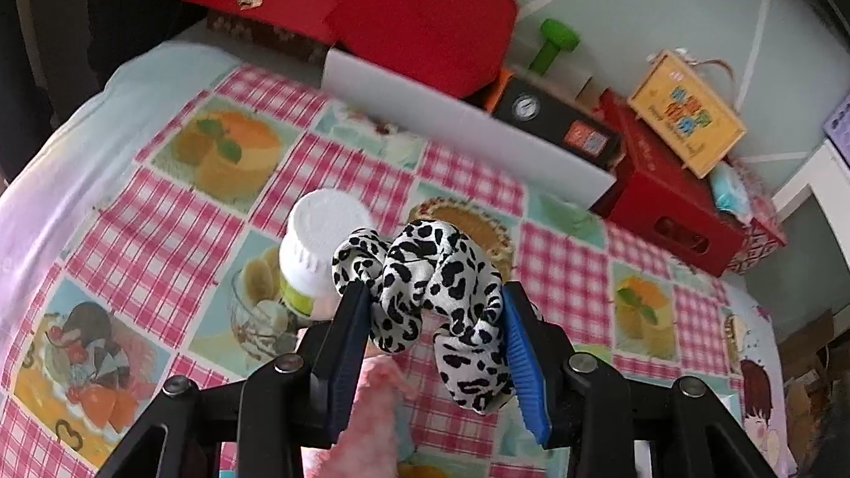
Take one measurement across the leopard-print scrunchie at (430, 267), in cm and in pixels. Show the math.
Physical span ≈ 4.4 cm
Edges: (385, 351), (493, 267)
Span in the image = sqrt((493 - 385)^2 + (351 - 267)^2) = 137 px
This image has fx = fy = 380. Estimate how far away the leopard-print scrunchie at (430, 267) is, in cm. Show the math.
Distance from the camera = focal length * physical span / span in the image = 380 * 4.4 / 137 = 12.2 cm
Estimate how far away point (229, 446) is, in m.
0.183
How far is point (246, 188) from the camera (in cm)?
31.1
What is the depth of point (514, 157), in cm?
47.0
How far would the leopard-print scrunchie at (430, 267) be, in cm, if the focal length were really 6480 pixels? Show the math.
Distance from the camera = focal length * physical span / span in the image = 6480 * 4.4 / 137 = 208.1 cm
